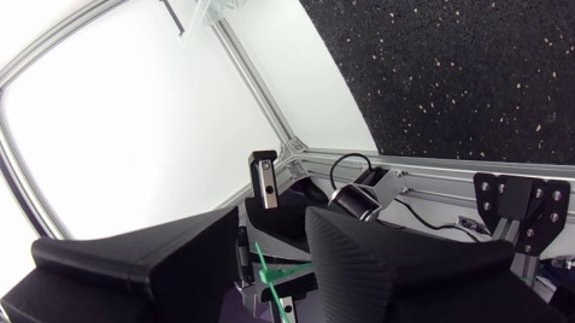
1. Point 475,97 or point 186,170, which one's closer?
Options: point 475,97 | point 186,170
point 475,97
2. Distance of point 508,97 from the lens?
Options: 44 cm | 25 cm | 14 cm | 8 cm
25 cm
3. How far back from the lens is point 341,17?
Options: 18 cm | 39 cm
39 cm
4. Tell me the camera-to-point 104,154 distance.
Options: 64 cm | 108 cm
64 cm
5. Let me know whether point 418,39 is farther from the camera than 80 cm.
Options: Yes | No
No
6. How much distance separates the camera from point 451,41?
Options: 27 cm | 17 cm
27 cm
